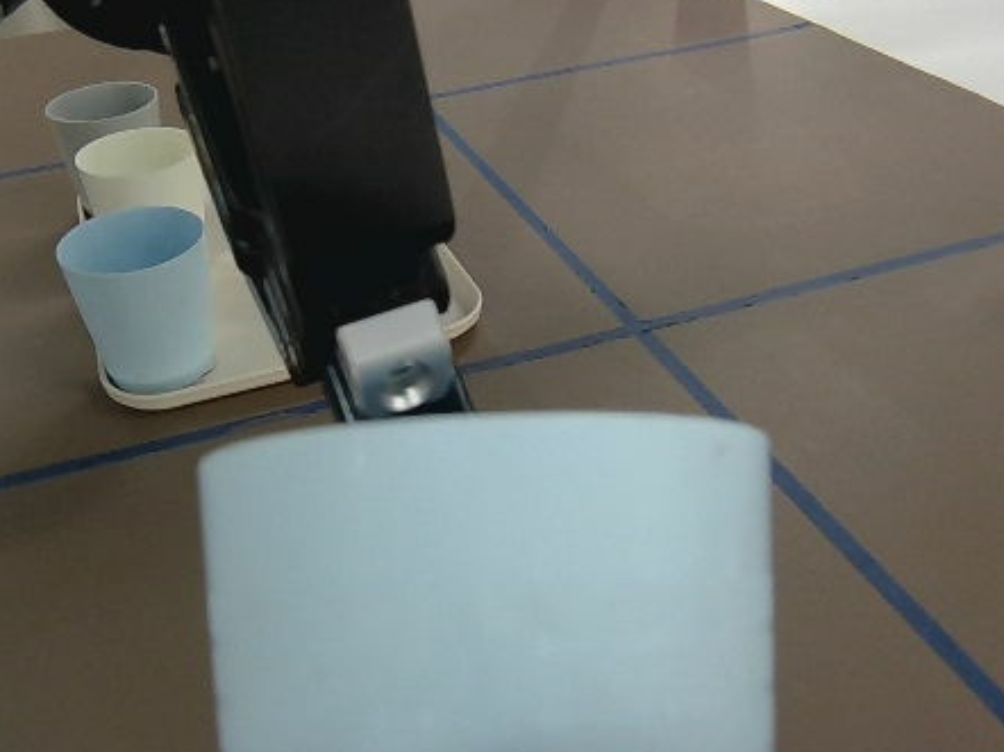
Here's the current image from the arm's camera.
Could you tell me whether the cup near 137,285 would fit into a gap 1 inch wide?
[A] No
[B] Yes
[A] No

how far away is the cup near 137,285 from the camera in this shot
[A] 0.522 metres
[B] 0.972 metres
[A] 0.522 metres

